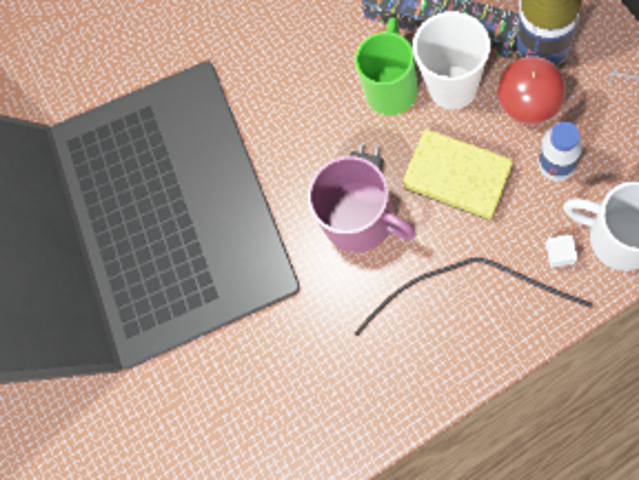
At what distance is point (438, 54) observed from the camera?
0.975m

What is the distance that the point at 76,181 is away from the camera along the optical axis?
1.044 metres

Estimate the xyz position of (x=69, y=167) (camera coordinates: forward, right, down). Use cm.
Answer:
(105.0, -30.2, -9.0)

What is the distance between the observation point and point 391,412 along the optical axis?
3.021ft

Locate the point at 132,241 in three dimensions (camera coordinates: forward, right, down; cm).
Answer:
(101.0, -21.7, -0.1)

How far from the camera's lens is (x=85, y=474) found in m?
0.963

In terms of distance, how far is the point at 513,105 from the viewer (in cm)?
92.6

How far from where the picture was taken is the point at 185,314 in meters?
0.977

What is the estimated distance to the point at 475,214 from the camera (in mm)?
953

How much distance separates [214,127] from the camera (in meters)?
1.031

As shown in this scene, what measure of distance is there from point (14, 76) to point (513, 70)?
64.4 cm

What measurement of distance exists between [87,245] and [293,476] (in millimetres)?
359

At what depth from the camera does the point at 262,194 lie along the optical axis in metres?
0.999

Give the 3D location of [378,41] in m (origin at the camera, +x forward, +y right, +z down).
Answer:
(0.954, 0.068, -0.231)
